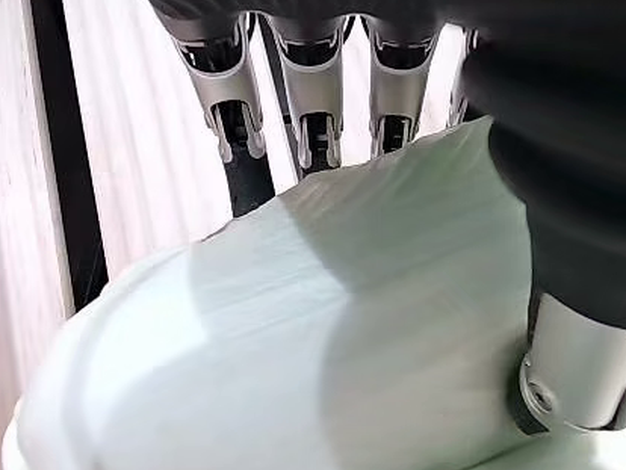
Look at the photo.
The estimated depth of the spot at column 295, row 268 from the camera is 97 mm.
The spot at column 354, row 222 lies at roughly 99 mm from the camera.
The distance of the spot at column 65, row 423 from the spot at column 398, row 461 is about 67 mm.
